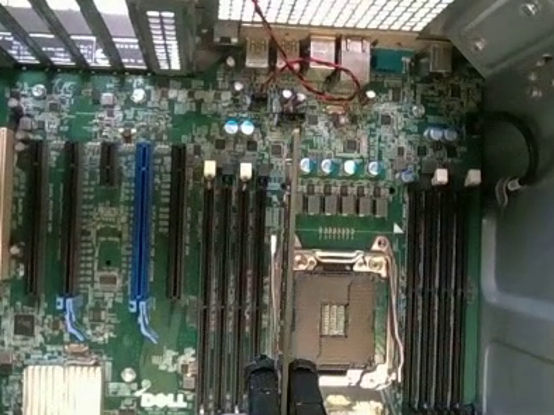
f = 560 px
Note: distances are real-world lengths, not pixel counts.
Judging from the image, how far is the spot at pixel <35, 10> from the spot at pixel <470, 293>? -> 28.5 centimeters.
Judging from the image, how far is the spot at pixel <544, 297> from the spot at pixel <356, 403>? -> 12.0 centimeters.
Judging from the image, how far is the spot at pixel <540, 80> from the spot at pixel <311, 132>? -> 12.4 centimeters.
